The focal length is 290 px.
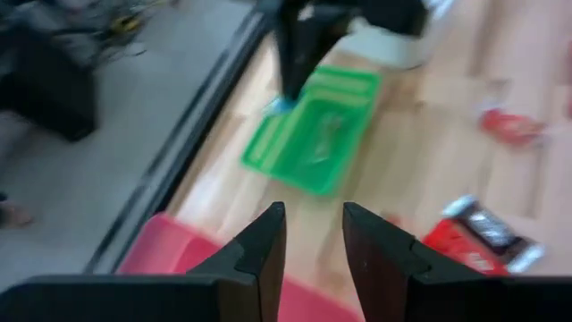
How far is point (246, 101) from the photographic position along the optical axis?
447 mm

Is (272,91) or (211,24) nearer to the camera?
(272,91)

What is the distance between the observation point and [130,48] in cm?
238.6

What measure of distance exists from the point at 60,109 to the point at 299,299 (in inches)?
85.19

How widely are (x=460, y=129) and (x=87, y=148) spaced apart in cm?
228.2

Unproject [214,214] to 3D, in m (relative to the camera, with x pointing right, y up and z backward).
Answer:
(-0.097, -0.066, -0.378)

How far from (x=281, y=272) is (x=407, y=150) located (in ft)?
0.91

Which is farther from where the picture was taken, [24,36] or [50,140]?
[50,140]

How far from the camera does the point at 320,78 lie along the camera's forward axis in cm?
36.2

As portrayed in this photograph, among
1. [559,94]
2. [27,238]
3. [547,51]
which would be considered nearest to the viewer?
[559,94]

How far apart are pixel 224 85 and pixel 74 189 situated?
1.89 meters

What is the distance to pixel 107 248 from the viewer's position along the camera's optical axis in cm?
152.6

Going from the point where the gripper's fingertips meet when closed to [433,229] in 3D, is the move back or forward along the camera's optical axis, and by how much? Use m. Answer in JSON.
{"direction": "forward", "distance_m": 0.170}

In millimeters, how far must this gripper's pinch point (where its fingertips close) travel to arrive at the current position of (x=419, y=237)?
218

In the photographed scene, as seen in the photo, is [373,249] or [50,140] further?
[50,140]

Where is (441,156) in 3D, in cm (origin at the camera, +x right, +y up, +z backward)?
(16.5, 0.8, -31.1)

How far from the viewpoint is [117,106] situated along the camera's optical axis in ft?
6.80

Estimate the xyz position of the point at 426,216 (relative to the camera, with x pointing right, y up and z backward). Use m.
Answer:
(0.139, -0.053, -0.290)

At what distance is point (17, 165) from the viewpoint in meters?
2.16

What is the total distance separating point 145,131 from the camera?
1.85 m

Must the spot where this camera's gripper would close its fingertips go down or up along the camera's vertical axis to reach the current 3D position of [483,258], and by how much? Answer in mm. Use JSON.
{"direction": "down", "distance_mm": 64}

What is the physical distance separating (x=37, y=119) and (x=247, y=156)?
7.014 ft

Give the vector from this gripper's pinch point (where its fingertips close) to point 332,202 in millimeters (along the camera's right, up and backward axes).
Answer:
(40, -25, -221)

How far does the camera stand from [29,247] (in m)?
1.73

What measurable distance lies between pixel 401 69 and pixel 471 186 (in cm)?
17.2

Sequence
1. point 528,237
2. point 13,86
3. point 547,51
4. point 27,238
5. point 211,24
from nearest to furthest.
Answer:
point 528,237 < point 547,51 < point 13,86 < point 27,238 < point 211,24

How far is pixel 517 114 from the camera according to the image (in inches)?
11.88
